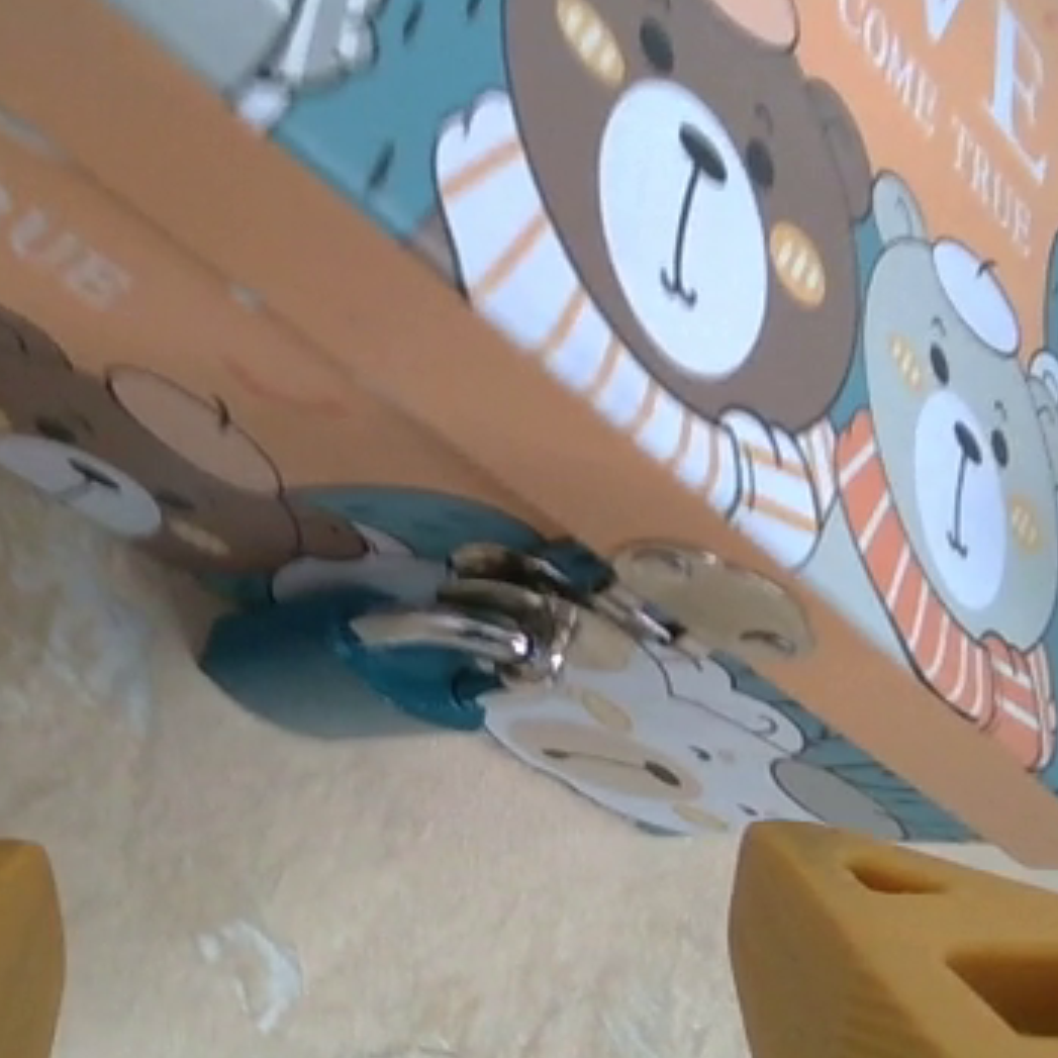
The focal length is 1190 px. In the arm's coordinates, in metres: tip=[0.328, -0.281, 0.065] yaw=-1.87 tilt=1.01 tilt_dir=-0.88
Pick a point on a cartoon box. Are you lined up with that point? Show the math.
Cartoon box: at (559, 171)
Where the gripper would land, going straight down: (94, 872)
Offset right in the picture ≈ -0.008 m (as if seen from straight overhead; perspective puts the point's pixel right of the landing spot)
Offset up in the picture ≈ 0.049 m
Picture right, in the arm's axes = (cos(yaw), sin(yaw)) = (cos(-1.87), sin(-1.87)) = (-0.295, -0.956)
Picture up, in the arm's axes = (-sin(yaw), cos(yaw)) = (0.956, -0.295)
Move = offset right × picture right + offset up × picture up = -0.008 × (-0.295, -0.956) + 0.049 × (0.956, -0.295) = (0.049, -0.007) m
New position = tip + move = (0.328, -0.281) + (0.049, -0.007) = (0.377, -0.288) m
Distance to move = √(0.049² + (-0.007)²) = 0.049 m
Lined up (within 0.02 m)? 0.049 ≥ 0.02, so no
